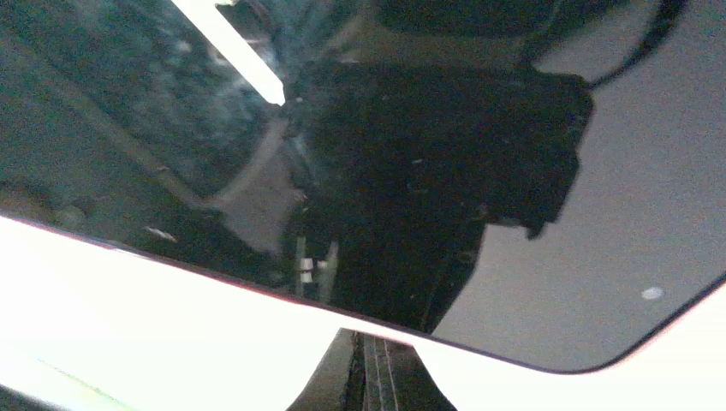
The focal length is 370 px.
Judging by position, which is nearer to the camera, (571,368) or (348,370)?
(348,370)

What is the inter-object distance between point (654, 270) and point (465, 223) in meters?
0.052

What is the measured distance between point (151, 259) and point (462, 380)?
9.6 centimetres

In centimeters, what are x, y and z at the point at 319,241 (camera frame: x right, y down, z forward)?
(-1.2, 0.9, 9.9)

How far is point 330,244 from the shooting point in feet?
0.325

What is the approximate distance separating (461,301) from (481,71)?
60 mm

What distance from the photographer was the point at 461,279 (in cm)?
10.0

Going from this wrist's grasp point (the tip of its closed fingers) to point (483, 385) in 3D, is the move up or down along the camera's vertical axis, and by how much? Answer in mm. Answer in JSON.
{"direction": "down", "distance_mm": 18}

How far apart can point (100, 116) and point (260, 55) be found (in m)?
0.046

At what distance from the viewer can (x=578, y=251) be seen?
9.5 cm

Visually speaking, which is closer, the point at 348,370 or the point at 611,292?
the point at 348,370

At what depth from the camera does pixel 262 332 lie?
0.364ft

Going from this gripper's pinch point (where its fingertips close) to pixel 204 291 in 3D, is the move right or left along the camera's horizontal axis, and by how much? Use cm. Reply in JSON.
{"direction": "left", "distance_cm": 4.9}

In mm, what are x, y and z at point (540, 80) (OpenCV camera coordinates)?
(39, -28, 81)

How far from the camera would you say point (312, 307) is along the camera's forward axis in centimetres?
10.3

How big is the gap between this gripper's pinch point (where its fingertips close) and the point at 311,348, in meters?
0.024

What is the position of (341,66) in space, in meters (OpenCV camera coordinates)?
(-0.005, -0.032, 0.083)

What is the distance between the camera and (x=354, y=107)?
3.40 inches

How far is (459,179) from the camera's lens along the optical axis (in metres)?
0.090

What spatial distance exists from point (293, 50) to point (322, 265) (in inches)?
2.16

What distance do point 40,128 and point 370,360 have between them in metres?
0.100

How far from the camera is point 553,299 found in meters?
0.102

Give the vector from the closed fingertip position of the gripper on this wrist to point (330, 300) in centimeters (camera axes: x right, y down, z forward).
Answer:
(-1.1, -0.9, 0.7)

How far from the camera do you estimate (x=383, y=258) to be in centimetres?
9.8

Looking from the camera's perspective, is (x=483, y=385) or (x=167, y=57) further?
(x=483, y=385)
